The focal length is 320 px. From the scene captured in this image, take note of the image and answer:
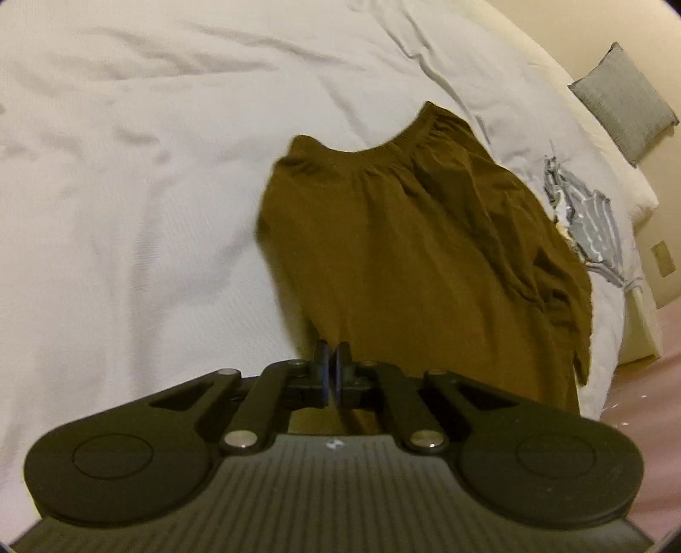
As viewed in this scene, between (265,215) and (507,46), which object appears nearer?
(265,215)

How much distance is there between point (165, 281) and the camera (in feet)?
0.574

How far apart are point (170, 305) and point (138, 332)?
1.04 inches

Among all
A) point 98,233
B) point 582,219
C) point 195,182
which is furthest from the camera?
point 582,219

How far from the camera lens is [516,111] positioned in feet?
1.820

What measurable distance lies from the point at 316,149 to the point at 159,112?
0.148 metres

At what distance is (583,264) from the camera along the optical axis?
45.8 cm

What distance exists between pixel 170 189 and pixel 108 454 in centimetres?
19.7

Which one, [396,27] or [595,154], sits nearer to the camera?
[396,27]

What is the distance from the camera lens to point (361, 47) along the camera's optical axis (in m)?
0.445

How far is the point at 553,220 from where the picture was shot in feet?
1.632

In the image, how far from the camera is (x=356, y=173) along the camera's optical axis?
291 millimetres

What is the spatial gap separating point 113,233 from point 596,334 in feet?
2.080

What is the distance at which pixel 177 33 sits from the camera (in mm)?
261

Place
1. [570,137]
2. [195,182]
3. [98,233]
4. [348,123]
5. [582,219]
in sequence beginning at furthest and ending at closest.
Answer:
[570,137], [582,219], [348,123], [195,182], [98,233]

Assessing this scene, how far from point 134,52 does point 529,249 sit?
520mm

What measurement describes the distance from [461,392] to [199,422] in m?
0.071

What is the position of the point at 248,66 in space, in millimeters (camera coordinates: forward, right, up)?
(293, -102, 233)

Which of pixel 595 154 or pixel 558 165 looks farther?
pixel 595 154

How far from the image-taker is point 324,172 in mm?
271

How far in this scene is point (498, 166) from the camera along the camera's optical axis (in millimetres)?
405

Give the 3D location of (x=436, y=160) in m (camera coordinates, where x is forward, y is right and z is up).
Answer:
(0.342, 0.113, 0.131)

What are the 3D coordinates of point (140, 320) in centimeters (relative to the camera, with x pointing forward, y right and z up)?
(15.8, -11.6, -2.7)
